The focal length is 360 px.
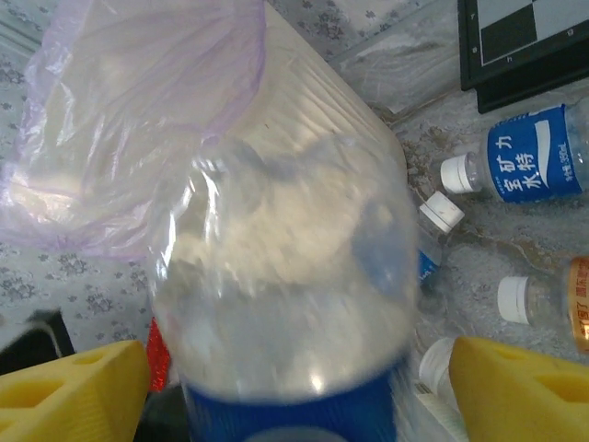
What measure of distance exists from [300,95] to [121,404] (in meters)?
0.24

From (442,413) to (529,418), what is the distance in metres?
0.20

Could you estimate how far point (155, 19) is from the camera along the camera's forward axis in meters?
0.19

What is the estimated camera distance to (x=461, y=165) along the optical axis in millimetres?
280

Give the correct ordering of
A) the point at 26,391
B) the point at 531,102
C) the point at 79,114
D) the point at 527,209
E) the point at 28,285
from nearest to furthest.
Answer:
the point at 26,391
the point at 79,114
the point at 527,209
the point at 531,102
the point at 28,285

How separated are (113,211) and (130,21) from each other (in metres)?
0.10

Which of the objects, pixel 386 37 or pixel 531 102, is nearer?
pixel 531 102

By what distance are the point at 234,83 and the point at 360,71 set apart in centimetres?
31.8

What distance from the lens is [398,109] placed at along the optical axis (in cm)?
41.3

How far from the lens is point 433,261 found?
0.30 metres

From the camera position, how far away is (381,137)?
1.164 feet

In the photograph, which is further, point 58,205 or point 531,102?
point 531,102

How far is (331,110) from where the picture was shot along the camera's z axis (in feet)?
0.99

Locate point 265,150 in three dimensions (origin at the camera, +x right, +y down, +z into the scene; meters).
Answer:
(-0.021, -0.050, 0.254)

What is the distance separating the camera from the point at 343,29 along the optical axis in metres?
0.52

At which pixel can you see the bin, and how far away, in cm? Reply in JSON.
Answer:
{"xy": [138, 120], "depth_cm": 19.6}

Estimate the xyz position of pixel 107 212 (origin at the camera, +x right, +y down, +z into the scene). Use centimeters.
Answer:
(-10.8, -0.5, 20.5)

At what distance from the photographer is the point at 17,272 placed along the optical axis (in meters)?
0.59
